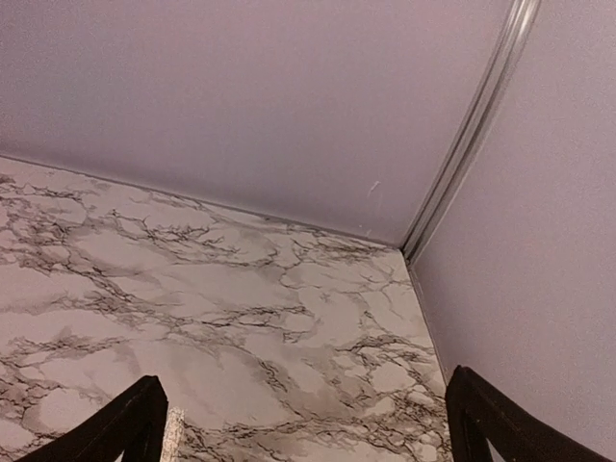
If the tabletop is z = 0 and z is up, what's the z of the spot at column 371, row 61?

0.275 m

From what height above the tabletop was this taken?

0.290 m

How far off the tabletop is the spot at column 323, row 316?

0.000 m

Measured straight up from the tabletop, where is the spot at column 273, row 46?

0.253 m

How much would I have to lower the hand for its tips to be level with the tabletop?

0.199 m

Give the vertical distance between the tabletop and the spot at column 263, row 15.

0.294 m

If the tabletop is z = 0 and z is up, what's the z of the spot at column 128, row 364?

0.000 m

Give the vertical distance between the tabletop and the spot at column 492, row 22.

0.412 m

